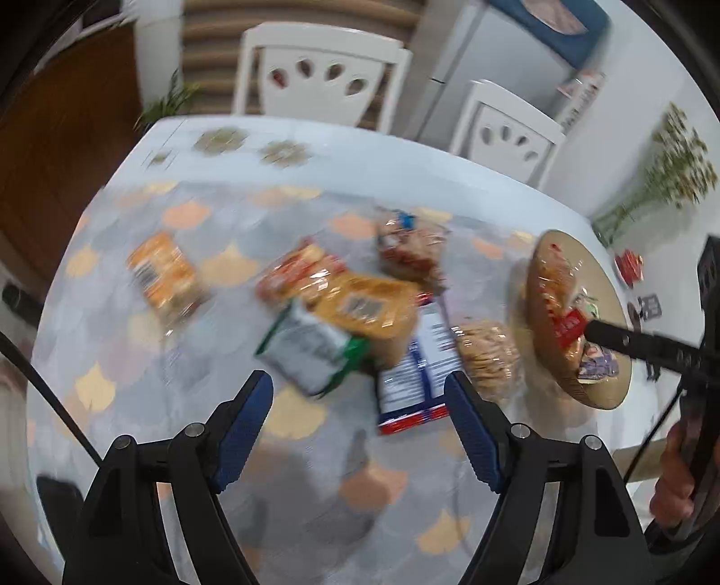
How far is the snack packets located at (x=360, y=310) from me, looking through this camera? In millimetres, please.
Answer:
It's about 203 millimetres away.
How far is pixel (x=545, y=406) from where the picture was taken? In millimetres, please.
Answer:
It's 263 millimetres away.
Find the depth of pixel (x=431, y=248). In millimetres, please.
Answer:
Roughly 271 millimetres from the viewpoint.
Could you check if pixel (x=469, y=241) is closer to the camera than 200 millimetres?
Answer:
No
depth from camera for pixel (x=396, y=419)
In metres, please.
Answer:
I'd estimate 0.207 metres.
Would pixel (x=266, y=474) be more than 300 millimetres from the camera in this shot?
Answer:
No
